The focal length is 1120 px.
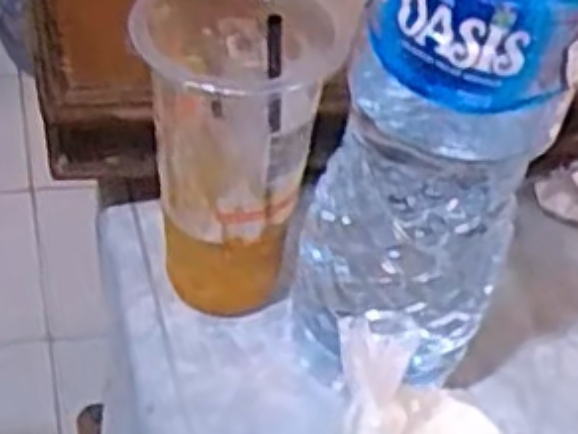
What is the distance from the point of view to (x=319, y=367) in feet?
1.766

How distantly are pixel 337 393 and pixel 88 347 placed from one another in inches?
41.13

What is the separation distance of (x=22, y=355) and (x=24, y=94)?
0.622 m

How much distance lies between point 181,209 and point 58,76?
9.9cm

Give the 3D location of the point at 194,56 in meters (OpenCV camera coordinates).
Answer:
(-0.039, -0.066, 0.459)

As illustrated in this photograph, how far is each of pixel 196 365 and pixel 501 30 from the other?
0.761 feet

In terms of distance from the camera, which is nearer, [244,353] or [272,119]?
[272,119]

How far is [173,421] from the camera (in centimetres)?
51.7

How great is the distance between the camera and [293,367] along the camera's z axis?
0.539m

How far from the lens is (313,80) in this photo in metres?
0.470

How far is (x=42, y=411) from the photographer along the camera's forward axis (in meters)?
1.548

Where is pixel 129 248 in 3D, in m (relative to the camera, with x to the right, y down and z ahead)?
(-0.083, 0.016, 0.578)

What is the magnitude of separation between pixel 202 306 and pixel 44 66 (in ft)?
0.461

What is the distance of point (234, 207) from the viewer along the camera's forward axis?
49.2 centimetres

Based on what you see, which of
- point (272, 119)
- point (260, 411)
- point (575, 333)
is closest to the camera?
point (272, 119)

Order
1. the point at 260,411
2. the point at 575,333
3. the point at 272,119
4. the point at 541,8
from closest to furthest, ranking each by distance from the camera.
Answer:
the point at 541,8 < the point at 272,119 < the point at 260,411 < the point at 575,333

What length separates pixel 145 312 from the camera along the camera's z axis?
556 mm

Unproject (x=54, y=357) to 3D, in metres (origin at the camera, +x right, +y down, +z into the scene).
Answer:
(-0.320, 0.191, 1.530)

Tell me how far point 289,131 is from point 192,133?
0.041 m

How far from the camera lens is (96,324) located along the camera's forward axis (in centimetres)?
154.4

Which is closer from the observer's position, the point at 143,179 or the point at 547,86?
the point at 547,86

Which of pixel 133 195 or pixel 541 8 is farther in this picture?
pixel 133 195

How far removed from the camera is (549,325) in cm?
58.9
